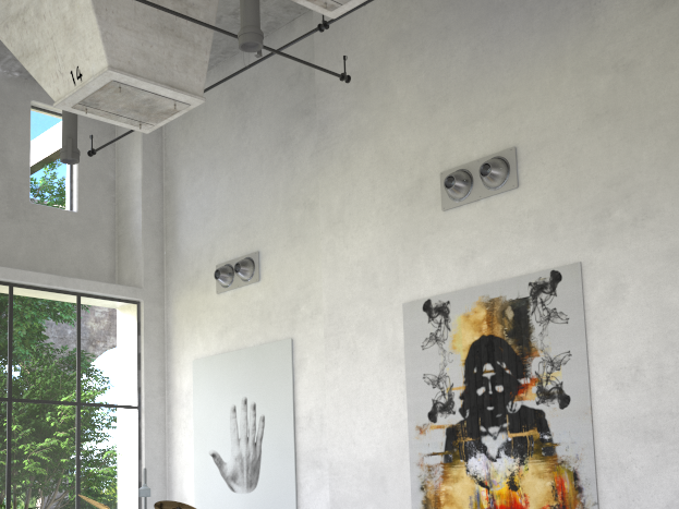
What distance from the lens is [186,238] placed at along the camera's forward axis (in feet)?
51.5

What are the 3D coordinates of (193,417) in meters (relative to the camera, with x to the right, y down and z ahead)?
(-2.29, 2.56, 14.78)

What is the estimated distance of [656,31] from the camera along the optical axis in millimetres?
9799

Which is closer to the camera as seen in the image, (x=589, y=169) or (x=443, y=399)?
(x=589, y=169)

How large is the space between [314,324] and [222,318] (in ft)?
6.81

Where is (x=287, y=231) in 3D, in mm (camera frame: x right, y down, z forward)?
(-757, -321, 13914)

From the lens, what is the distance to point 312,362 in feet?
43.0

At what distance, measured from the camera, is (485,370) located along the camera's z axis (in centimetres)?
1047

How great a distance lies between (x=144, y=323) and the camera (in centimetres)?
1546

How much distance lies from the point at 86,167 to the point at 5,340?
1958 cm

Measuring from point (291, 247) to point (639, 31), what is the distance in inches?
222

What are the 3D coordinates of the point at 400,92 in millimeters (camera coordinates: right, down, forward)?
(728, -1952, 12111)

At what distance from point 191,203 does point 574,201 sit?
742 cm

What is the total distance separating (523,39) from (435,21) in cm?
137

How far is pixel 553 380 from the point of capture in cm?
986

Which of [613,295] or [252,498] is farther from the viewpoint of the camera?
[252,498]

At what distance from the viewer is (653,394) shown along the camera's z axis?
911 centimetres

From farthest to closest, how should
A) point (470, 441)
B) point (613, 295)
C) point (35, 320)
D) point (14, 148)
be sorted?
point (35, 320), point (14, 148), point (470, 441), point (613, 295)

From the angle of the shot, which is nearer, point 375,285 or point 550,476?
point 550,476

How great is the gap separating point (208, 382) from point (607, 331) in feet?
22.9

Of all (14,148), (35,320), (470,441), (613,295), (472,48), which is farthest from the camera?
(35,320)

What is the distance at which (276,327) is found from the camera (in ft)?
45.1

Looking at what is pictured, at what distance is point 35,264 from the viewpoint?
15164 mm
